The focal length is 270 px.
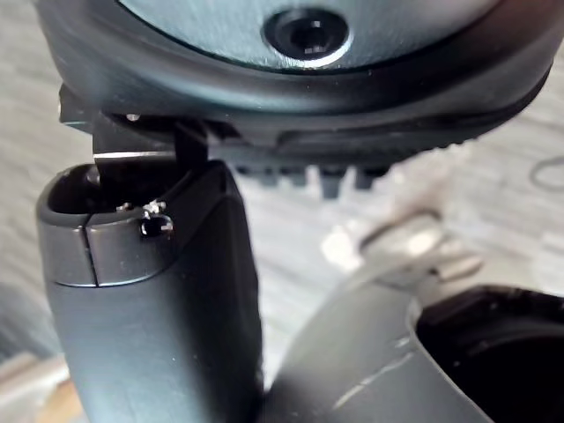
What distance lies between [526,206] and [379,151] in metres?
0.671

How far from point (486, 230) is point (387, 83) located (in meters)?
0.669

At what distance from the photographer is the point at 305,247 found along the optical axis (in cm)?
68.9

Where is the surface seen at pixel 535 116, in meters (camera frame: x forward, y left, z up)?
(0.522, -0.494, 0.196)

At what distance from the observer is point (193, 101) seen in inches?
1.65

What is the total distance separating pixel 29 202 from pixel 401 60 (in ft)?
4.363

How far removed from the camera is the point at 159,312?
0.044 m

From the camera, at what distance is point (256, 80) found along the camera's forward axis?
0.040 m

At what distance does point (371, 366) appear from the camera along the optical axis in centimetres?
5.9

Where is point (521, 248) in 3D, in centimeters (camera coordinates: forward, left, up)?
(55.2, -48.9, -7.1)

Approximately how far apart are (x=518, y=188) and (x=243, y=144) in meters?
0.686

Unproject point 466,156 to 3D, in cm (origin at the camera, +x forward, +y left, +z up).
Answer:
(56.3, -38.0, 12.4)

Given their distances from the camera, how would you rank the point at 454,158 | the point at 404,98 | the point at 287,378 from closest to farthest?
the point at 404,98
the point at 287,378
the point at 454,158

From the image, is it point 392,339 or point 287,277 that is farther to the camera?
point 287,277

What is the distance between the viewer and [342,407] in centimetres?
6.0

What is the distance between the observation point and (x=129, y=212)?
0.134ft

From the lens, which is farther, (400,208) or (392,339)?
(400,208)

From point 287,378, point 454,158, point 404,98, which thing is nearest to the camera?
point 404,98

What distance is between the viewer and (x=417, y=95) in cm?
4.2

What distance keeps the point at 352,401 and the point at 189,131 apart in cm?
6.4

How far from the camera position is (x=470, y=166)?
22.17 inches

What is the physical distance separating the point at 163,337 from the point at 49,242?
0.023 meters
